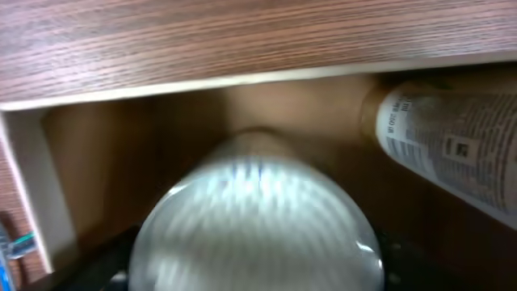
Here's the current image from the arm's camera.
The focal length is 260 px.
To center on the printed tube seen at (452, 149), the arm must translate right.
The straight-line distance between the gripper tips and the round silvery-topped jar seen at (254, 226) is 3 centimetres.
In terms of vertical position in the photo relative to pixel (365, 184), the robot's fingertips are further down.
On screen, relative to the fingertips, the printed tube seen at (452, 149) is higher.
